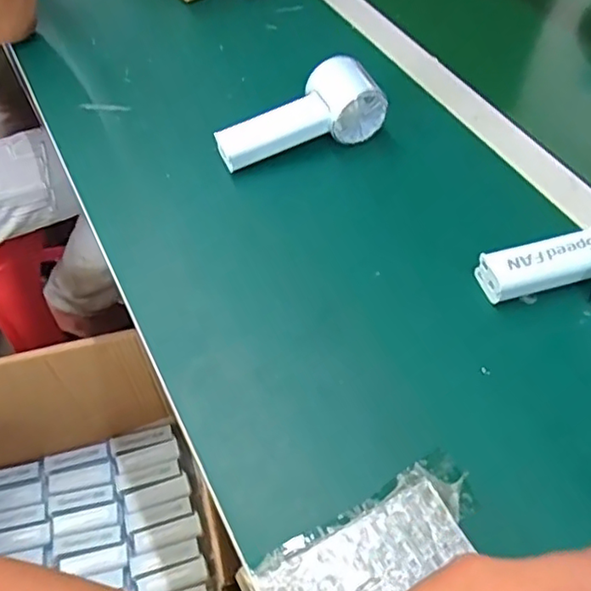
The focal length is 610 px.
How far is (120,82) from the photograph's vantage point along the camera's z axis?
0.614 meters

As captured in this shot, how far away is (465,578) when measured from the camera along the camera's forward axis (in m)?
0.244

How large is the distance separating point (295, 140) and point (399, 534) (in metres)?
0.337

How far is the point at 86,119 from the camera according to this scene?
0.568m

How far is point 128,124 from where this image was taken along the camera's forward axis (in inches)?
22.48

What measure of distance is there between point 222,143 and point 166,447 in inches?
24.84

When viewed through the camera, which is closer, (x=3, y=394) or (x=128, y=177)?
(x=128, y=177)

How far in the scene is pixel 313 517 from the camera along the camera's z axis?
356mm

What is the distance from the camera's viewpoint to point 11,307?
95.6 cm

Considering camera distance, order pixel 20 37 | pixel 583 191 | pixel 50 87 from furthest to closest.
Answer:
pixel 20 37 → pixel 50 87 → pixel 583 191

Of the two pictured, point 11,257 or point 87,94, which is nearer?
point 87,94

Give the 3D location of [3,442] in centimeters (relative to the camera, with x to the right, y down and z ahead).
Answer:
(-45.2, 22.8, 94.5)

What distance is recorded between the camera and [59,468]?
99.2 centimetres

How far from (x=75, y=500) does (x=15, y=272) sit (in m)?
0.367

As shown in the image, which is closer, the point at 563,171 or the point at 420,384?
the point at 420,384

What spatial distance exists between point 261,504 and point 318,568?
0.050m

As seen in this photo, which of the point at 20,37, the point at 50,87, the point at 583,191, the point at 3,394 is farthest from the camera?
the point at 3,394

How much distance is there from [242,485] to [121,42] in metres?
0.540

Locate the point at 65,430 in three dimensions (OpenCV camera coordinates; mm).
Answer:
(-363, 213, 965)

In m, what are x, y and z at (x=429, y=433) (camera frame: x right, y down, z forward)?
(0.091, 0.094, 0.417)

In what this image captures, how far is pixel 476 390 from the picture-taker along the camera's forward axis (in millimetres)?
428

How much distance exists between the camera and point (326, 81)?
53.8 cm

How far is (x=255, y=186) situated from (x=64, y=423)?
1.984ft
